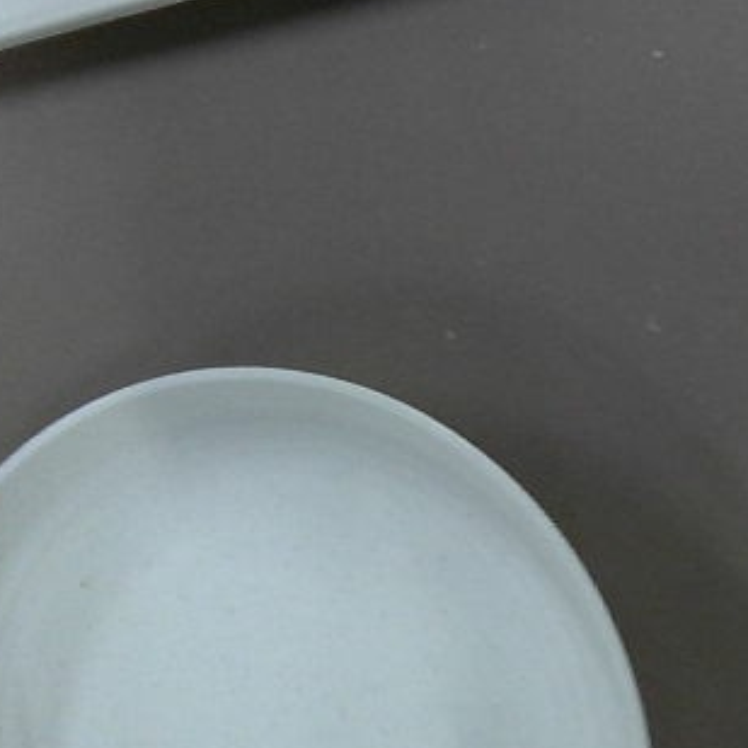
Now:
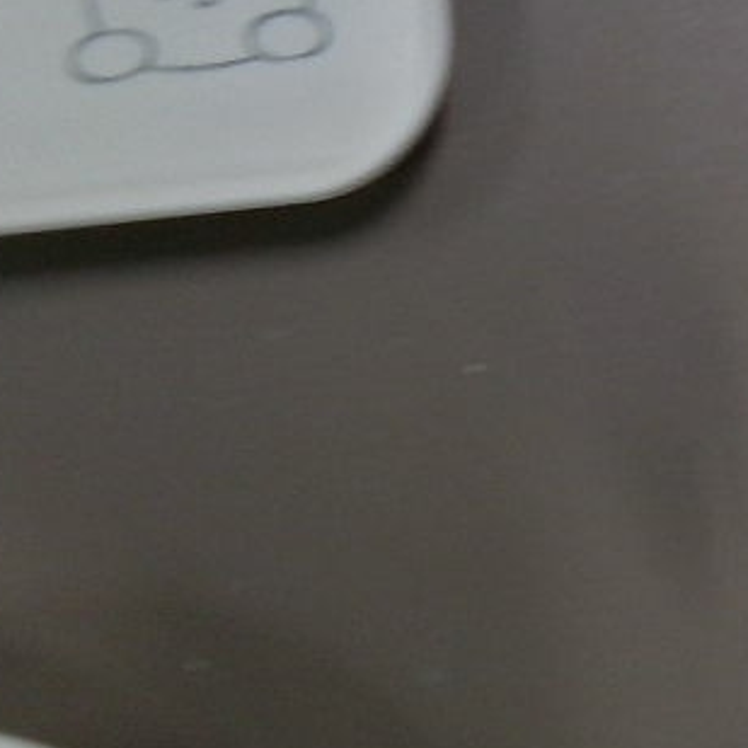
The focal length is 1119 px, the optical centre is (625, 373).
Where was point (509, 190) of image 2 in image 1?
out of view
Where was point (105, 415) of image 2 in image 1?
[340, 139]
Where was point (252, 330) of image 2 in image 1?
[456, 49]
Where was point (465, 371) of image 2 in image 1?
[646, 59]
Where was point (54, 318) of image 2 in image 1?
[290, 62]
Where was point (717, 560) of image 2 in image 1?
out of view
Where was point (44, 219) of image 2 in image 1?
out of view
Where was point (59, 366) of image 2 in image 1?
[298, 102]
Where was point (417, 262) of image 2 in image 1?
out of view
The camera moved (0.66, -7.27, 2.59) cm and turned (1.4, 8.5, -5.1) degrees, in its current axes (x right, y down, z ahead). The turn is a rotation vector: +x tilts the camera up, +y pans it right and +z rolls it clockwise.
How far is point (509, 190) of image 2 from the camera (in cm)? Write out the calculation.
In image 1: out of view, so can't triangulate
Depth by eye ≈ 25.8 cm
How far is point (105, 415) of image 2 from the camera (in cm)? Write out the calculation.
In image 1: (340, 139)
Lens distortion: small
Without the rotation = (340, 139) rotated by (-1.4, -8.5, 5.1) degrees = (179, 124)
Disparity in y = 124 − 415 = -291 px
Pixels from centre = 124 − 373 = -249 px
Depth = (focal length × move down − pixels from centre × move ahead) / disparity = (1119 × (-7.27) − (-249) × 2.59) / (-291) = (-8135.13 − (-644.91)) / (-291) = -7490.22 / (-291) = 25.7 cm
